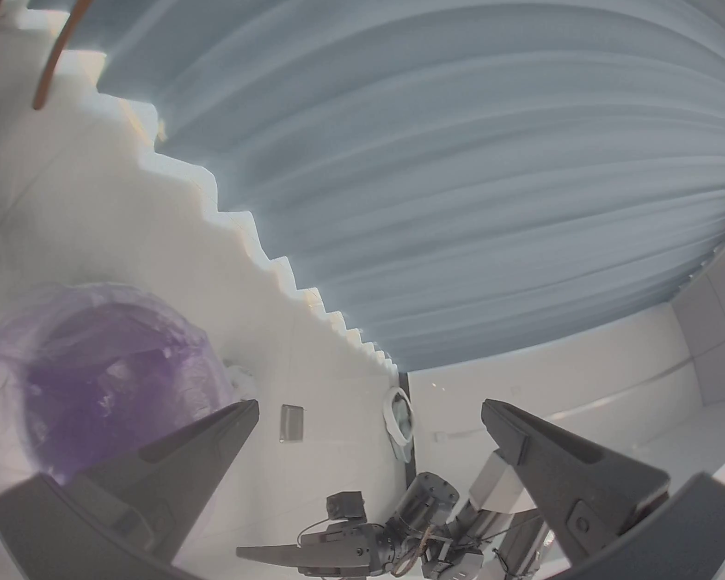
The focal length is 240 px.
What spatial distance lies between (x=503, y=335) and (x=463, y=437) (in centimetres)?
90.0

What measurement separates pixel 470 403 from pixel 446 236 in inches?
61.57

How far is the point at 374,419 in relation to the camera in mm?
1281

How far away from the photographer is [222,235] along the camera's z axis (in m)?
0.59

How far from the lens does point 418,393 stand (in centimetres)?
186.4

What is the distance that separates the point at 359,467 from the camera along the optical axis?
0.97 metres

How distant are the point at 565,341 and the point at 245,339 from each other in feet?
6.92

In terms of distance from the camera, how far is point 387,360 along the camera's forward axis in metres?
1.78

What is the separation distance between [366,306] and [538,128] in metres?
0.85

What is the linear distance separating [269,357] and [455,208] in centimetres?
66.4

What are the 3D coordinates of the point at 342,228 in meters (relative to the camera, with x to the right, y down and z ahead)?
(-0.052, -0.163, 0.626)

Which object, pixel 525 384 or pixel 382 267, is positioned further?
pixel 525 384

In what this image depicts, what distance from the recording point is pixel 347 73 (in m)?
0.34

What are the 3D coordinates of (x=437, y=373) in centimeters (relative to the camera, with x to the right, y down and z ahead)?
(62.1, 69.0, 187.2)

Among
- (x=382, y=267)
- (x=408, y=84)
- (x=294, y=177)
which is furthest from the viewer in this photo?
(x=382, y=267)

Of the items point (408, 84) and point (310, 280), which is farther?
point (310, 280)

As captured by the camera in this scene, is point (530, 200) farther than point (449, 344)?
No

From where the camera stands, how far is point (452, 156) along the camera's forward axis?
49.4 centimetres

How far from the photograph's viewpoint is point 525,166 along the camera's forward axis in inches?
18.12

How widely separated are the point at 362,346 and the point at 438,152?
111.0 centimetres

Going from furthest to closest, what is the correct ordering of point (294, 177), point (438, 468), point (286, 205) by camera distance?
point (438, 468), point (286, 205), point (294, 177)

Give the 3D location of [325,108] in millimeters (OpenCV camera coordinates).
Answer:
(-77, -371, 414)

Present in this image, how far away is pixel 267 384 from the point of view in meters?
0.63
